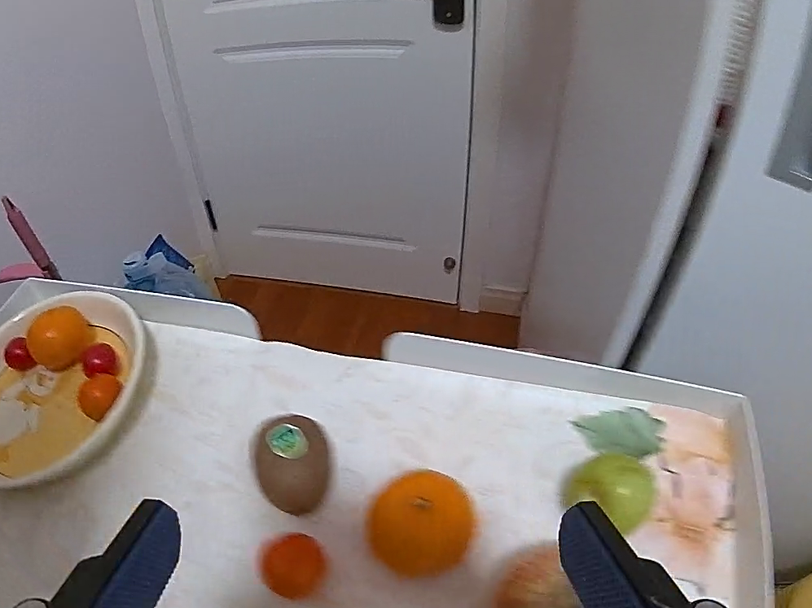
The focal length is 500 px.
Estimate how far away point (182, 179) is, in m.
1.294
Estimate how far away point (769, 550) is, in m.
0.209
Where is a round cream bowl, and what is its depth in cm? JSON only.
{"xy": [119, 417], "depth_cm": 31.2}
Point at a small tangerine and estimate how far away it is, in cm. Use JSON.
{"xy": [293, 566], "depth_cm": 24.6}
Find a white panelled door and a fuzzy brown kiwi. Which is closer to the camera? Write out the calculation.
White panelled door: at (331, 60), depth ≈ 96.2 cm
Fuzzy brown kiwi: at (293, 465), depth ≈ 28.0 cm
Compare the depths: 28.0 < 96.2
Answer: fuzzy brown kiwi
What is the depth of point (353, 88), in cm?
100.4
